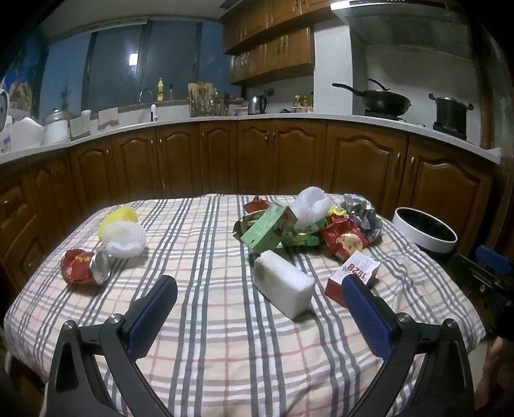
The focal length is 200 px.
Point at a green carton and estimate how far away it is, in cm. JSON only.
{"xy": [277, 222], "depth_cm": 32.4}
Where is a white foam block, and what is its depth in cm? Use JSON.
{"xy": [288, 288], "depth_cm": 22.2}
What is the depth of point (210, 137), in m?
1.505
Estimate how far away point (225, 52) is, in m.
1.671
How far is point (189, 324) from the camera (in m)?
0.214
